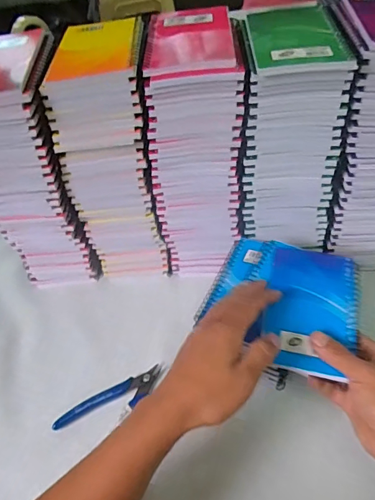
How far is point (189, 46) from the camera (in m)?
0.411
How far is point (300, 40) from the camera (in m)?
0.391
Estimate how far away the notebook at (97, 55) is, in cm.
41.9
